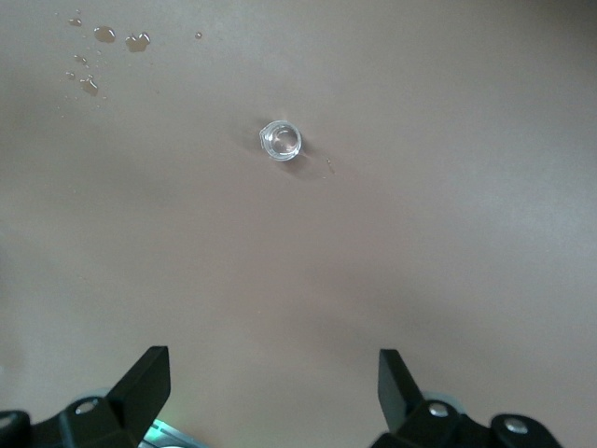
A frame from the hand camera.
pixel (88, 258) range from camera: 55.4 centimetres.
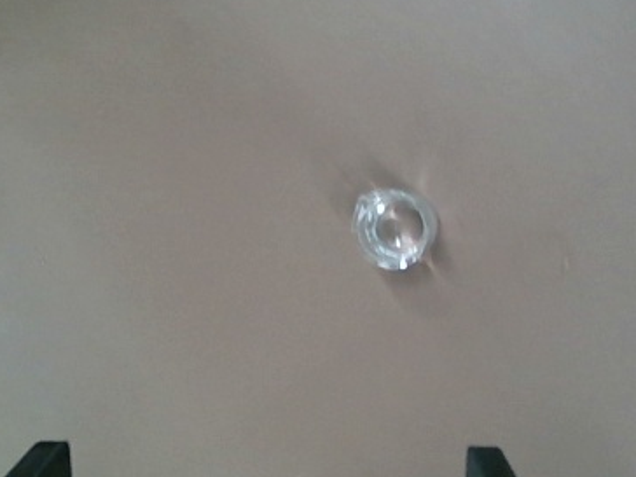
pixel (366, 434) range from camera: 49.7 centimetres.
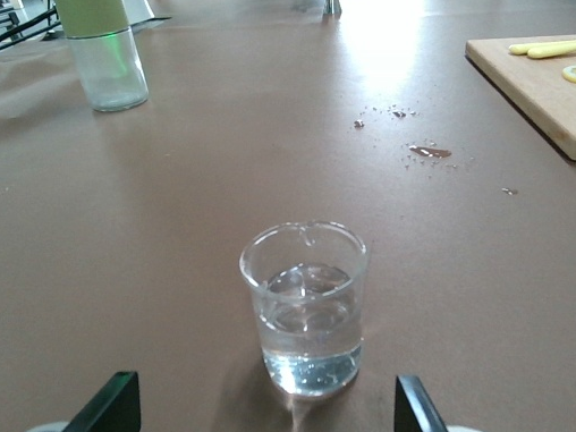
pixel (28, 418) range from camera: 18.7 centimetres.
